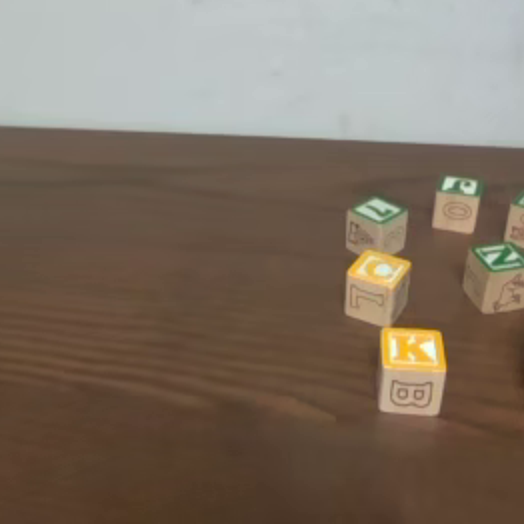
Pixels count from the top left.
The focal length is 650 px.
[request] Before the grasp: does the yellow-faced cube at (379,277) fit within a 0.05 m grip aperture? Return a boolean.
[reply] True
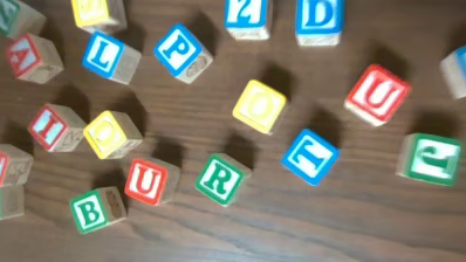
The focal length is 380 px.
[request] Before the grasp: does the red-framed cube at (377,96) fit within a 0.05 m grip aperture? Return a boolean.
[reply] True
